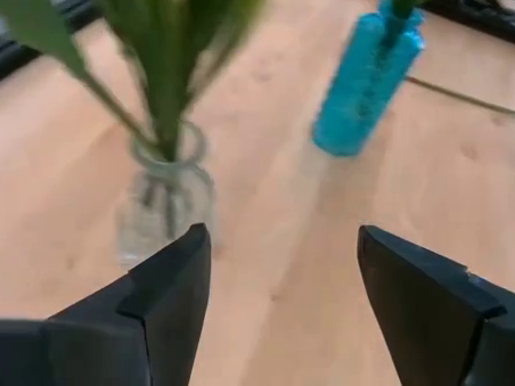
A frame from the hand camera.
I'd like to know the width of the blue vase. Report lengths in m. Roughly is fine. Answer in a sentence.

To fit around the blue vase, the fingers should spread 0.05 metres.

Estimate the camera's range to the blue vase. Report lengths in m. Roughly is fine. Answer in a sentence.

The distance between the lens and the blue vase is 0.27 metres.

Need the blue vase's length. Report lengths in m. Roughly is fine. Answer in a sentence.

Physically, the blue vase is about 0.13 metres in length.

